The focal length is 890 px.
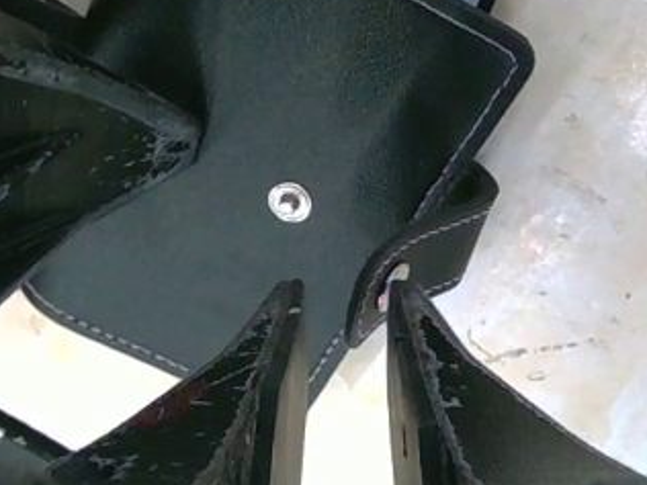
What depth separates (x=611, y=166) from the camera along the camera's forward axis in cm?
17.6

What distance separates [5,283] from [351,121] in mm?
66

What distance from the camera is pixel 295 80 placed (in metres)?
0.163

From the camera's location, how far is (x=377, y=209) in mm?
173

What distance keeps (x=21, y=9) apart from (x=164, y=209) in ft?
0.160

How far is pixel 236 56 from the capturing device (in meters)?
0.163

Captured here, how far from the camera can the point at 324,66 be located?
0.160 m

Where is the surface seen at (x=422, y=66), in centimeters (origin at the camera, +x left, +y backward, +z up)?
(-1.8, -15.6, 3.2)

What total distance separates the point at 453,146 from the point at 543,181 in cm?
2.9

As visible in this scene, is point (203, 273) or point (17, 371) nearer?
point (203, 273)

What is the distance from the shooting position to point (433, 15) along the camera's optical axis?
15.1 cm

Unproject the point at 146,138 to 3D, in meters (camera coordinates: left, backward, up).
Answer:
(0.031, -0.157, 0.019)

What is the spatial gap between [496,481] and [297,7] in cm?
10.6

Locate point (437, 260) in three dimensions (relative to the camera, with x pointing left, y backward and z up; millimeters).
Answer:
(-24, -183, -4)

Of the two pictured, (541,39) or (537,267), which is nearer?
(541,39)

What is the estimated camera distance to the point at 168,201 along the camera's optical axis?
183 millimetres

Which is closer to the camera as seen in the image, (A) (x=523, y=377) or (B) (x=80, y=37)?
(B) (x=80, y=37)

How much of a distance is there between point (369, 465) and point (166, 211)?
0.086m

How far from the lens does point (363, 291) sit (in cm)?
18.0

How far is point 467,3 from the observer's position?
0.498ft

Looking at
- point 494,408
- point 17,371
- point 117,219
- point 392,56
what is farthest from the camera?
point 17,371

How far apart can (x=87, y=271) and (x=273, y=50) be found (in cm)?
6.6

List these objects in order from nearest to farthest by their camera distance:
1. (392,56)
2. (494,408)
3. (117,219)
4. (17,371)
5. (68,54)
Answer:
1. (494,408)
2. (68,54)
3. (392,56)
4. (117,219)
5. (17,371)
